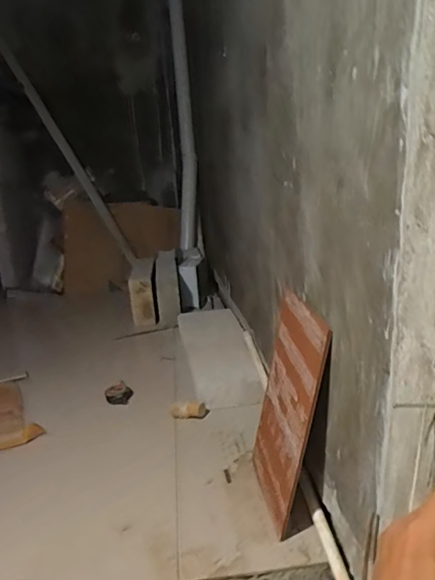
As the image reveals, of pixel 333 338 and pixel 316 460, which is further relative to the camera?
pixel 316 460

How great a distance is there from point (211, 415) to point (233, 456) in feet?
0.675

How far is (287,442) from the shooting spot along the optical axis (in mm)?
893

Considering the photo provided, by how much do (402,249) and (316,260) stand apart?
0.945ft

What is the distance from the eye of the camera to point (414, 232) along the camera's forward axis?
0.490 meters

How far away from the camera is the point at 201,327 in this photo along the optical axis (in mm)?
1868

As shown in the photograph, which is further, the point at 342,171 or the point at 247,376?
the point at 247,376

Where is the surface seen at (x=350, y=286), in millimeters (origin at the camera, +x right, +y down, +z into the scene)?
(183, -5, 675)

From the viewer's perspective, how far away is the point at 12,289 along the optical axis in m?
2.655

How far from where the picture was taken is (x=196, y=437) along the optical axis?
122.8 centimetres

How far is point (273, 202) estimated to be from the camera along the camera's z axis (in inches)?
42.65

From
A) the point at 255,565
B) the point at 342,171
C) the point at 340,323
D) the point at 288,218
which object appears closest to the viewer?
the point at 342,171

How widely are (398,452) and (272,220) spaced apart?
2.139 feet

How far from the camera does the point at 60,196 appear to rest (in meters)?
2.622

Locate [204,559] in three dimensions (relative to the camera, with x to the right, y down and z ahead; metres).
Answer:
(-0.024, 0.473, 0.838)

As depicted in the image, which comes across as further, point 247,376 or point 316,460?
point 247,376

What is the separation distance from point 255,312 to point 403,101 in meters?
0.959

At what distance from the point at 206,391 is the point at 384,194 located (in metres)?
0.919

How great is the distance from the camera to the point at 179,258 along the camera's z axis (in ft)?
7.478

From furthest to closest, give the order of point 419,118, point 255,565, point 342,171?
point 255,565 > point 342,171 > point 419,118

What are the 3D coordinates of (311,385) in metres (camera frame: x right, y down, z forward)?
(0.155, 0.158, 0.799)

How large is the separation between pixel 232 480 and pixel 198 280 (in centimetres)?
133.0

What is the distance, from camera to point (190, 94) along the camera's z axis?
276.0 centimetres
